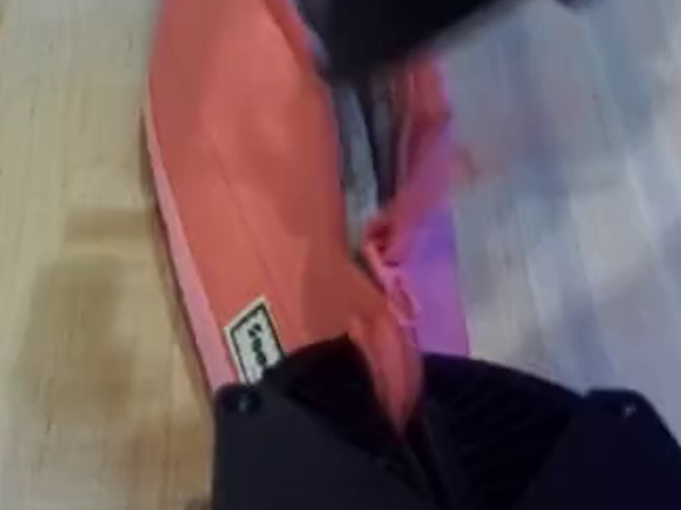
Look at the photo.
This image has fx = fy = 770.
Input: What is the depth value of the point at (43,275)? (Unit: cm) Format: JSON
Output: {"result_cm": 28.0}
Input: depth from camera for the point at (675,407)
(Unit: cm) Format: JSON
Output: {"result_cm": 29.6}
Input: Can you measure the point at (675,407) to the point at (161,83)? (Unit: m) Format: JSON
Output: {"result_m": 0.213}
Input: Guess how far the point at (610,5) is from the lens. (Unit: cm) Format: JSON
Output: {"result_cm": 40.7}
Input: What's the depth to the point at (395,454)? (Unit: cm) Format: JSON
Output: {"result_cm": 15.1}
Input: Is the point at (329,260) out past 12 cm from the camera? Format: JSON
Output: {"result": true}
